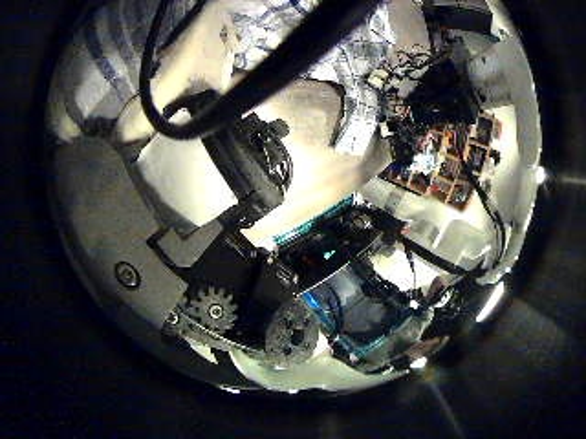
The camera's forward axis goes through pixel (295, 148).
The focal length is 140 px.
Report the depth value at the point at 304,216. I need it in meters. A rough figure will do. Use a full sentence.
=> The point at 304,216 appears at a camera distance of 0.26 meters.
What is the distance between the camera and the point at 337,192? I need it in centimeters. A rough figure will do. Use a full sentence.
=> The distance from the camera to the point at 337,192 is 29 centimeters.
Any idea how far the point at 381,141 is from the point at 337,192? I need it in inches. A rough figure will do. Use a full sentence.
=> The Euclidean distance from the point at 381,141 to the point at 337,192 measures 7 inches.
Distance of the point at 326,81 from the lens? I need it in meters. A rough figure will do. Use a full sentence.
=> In camera coordinates, the point at 326,81 has a depth of 0.19 meters.
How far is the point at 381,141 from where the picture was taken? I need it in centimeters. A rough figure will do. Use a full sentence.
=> The point at 381,141 appears at a camera distance of 32 centimeters.
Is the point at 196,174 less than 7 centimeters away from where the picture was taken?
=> Nope
